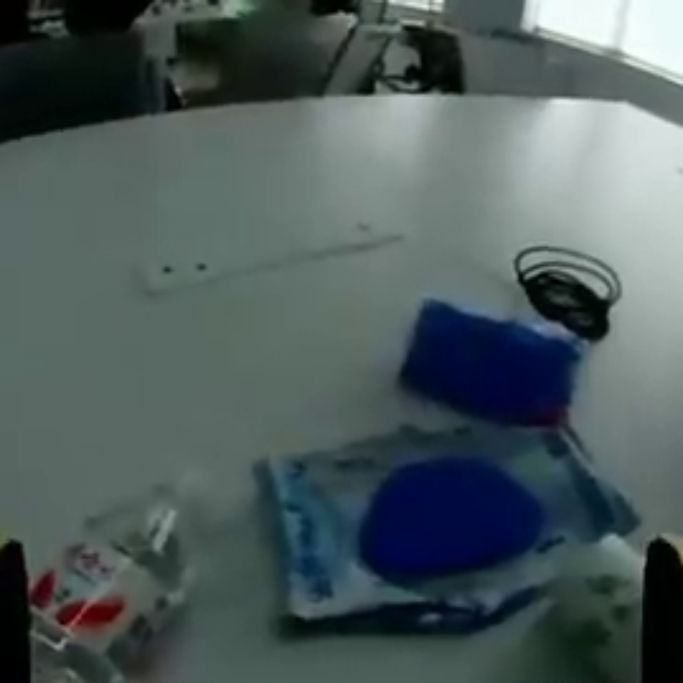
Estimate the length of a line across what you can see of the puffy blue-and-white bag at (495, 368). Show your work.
Physical size ≈ 13.1 cm
Opposite edges: (407, 348), (573, 386)
Size in the image = √((573 - 407)² + (386 - 348)²) = 170 px
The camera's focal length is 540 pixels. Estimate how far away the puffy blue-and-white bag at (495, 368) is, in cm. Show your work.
Distance from the camera = focal length × physical size / size in the image = 540 × 13.1 / 170 = 41.6 cm
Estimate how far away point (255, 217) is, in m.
0.595
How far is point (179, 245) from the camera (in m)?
0.539
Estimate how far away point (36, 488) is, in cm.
29.1
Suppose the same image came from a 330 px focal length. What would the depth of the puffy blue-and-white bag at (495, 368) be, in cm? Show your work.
Distance from the camera = focal length × physical size / size in the image = 330 × 13.1 / 170 = 25.4 cm
